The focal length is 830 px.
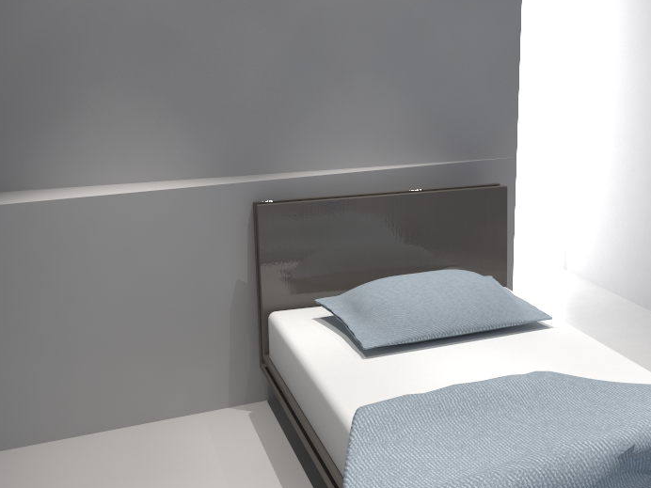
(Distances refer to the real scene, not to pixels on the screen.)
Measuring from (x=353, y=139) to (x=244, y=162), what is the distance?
0.46 meters

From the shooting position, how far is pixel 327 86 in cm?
328

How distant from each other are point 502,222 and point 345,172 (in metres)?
0.67

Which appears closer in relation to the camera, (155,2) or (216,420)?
(155,2)

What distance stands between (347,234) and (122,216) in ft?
2.79

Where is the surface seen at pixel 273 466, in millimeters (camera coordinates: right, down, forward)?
(-179, 760, 2884)

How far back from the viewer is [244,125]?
127 inches

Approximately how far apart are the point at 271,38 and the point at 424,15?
2.10 ft

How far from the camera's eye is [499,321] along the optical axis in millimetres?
2867

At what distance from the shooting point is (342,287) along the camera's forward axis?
3253 millimetres

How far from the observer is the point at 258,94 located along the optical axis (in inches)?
126

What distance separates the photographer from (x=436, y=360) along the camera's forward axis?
8.78 ft

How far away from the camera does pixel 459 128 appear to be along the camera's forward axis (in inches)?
138

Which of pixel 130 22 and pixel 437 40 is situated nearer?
pixel 130 22

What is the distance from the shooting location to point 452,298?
9.46ft

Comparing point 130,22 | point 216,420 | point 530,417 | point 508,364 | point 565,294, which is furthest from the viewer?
point 565,294

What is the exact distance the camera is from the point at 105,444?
3.05 metres

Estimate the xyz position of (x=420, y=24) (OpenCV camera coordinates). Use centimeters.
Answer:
(38, -88, 334)

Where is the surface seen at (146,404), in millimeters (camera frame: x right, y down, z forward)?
(-682, 611, 3183)

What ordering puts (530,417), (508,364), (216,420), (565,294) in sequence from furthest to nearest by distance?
(565,294), (216,420), (508,364), (530,417)

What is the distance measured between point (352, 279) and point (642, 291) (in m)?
1.93

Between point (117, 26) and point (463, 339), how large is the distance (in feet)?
5.47

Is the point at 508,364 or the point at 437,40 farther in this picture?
the point at 437,40
